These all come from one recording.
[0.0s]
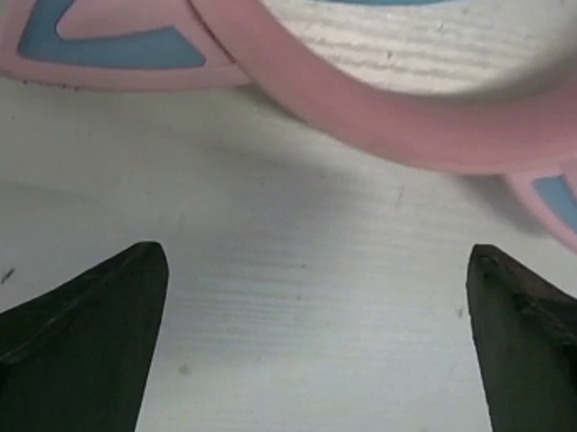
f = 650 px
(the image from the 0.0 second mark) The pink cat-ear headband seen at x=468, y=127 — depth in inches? About 6.7 inches
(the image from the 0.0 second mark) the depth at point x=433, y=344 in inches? About 8.2 inches
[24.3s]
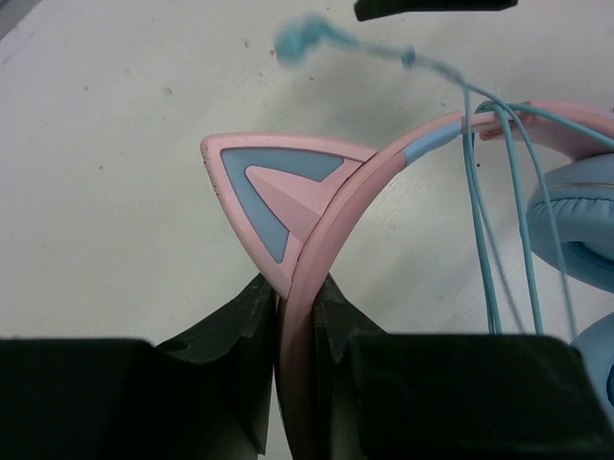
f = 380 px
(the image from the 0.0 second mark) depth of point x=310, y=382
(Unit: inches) About 7.9 inches
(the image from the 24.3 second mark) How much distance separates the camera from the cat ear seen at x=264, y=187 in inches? About 4.3 inches
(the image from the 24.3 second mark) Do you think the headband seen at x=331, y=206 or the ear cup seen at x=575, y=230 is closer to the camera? The headband
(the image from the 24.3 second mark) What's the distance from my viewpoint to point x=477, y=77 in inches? About 14.2 inches
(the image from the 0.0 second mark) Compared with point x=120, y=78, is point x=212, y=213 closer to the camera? No
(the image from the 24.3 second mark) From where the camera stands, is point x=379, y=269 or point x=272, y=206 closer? Point x=272, y=206
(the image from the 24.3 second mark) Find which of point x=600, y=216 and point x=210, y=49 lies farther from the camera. Point x=210, y=49
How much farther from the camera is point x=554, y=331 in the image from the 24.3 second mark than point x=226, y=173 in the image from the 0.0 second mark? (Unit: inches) 6.6 inches
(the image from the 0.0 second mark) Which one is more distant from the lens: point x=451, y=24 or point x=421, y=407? Point x=421, y=407
